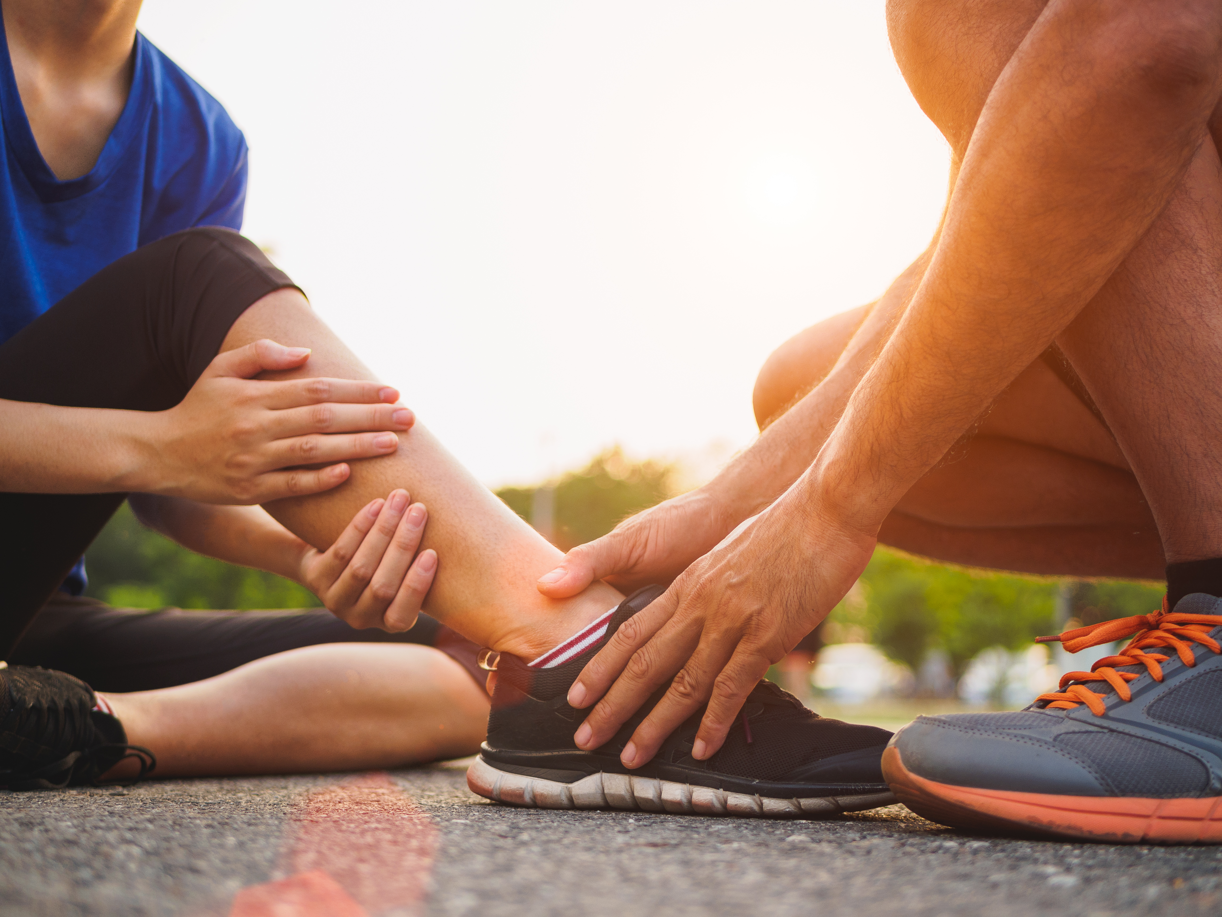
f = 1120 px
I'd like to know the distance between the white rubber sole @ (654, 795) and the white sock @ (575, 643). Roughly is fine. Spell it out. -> Four inches.
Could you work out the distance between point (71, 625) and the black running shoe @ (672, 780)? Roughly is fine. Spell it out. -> Twenty-six inches.
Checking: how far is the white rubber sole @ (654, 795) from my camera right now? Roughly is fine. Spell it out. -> Twenty-seven inches.
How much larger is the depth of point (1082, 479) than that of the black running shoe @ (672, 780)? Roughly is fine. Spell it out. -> Nine inches.
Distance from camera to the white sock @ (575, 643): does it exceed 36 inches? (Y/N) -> N.
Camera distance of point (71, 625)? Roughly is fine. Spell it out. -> Forty-two inches.
